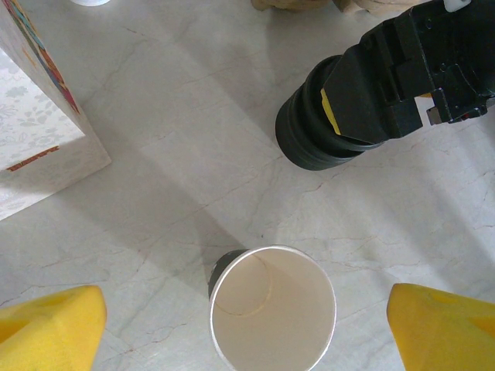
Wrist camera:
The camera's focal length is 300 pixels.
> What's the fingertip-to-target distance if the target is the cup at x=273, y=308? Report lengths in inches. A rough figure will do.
approximately 8 inches
